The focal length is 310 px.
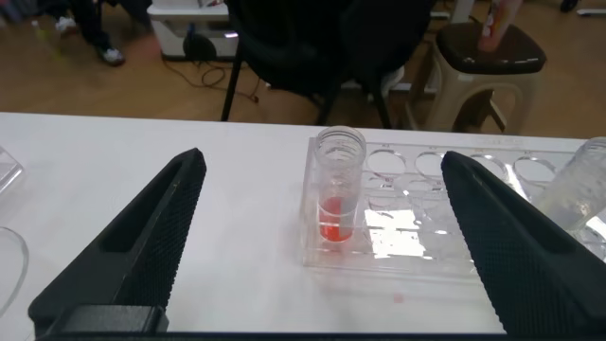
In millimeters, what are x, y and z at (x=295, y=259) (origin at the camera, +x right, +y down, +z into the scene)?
(-4, 73, 262)

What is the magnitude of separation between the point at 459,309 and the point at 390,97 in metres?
1.477

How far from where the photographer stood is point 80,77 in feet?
6.014

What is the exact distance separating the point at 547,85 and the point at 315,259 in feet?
6.340

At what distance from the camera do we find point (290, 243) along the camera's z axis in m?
0.272

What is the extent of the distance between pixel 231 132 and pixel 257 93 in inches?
52.96

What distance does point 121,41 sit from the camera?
2120 mm

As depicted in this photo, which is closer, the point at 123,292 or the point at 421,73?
the point at 123,292

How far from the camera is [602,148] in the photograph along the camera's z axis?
172 mm

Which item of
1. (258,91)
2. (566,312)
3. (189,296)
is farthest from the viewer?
(258,91)

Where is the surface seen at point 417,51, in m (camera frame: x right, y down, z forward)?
(0.712, -0.748, 1.873)

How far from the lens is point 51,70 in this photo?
6.226 feet

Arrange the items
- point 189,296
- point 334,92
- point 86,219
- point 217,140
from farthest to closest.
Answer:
point 334,92, point 217,140, point 86,219, point 189,296

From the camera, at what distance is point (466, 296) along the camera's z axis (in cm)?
23.6

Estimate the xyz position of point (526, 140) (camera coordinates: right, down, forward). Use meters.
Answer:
(0.253, -0.037, 0.341)

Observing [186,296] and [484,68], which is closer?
[186,296]

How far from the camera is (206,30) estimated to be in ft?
5.757

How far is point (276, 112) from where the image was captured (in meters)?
1.539

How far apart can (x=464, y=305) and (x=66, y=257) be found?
0.336 meters

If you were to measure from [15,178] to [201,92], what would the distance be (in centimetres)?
143.6

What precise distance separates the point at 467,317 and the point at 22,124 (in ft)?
1.782

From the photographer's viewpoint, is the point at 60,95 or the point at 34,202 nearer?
the point at 34,202

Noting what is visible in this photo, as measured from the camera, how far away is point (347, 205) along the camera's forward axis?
202mm
